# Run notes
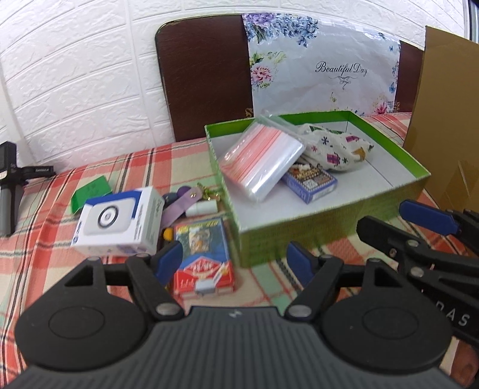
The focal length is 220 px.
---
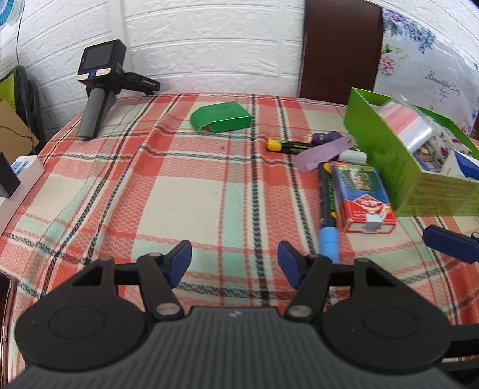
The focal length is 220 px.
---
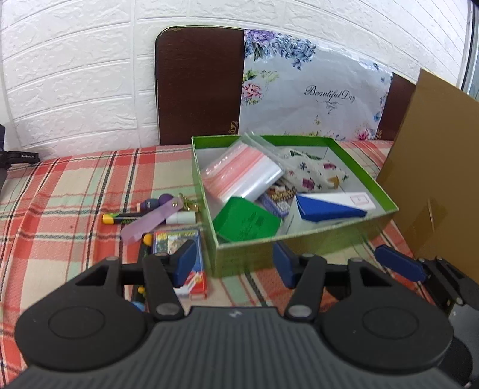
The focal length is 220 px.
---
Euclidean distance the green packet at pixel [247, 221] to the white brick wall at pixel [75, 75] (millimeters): 425
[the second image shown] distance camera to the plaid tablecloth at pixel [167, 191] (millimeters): 227
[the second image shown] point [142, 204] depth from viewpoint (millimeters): 214
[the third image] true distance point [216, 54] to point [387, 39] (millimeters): 517
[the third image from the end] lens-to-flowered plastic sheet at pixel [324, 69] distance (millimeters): 417
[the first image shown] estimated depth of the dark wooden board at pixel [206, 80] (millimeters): 390
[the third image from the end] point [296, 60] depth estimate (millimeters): 394
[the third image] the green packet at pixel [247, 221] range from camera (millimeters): 273
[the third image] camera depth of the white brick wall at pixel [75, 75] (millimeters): 312
